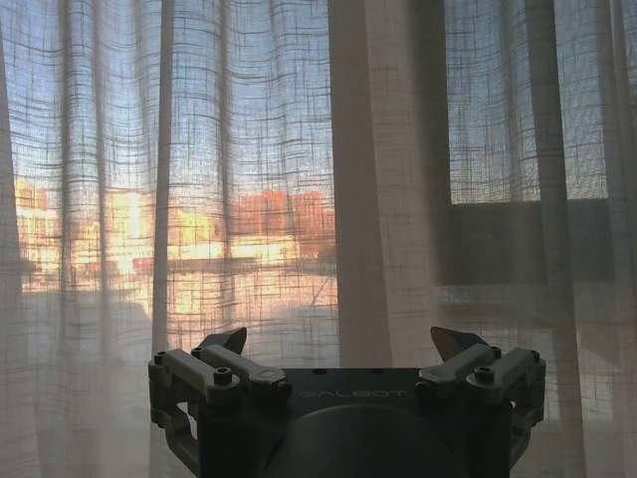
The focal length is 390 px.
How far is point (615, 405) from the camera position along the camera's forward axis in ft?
3.528

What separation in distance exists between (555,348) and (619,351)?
19.0cm

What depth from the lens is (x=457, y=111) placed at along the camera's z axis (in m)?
1.201

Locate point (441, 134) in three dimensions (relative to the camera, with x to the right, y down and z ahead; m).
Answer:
(0.377, -0.339, 1.212)

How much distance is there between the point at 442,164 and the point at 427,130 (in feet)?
0.384

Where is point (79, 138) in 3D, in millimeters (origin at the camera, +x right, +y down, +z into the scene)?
(-819, -358, 1321)

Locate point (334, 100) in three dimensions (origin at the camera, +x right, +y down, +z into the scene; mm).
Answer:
(49, -467, 1270)

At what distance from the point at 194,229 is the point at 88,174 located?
16.79 inches

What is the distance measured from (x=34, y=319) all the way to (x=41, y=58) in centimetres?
88.0

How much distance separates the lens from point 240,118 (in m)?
1.302

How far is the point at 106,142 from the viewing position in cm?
135.8

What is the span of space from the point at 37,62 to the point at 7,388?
108.1cm

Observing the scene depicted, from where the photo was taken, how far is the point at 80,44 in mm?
1302

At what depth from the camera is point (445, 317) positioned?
1.193 metres

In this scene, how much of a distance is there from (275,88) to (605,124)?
1009 millimetres

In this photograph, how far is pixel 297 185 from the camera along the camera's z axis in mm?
1287

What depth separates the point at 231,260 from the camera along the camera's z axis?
1292 millimetres

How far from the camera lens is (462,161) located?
1194 mm
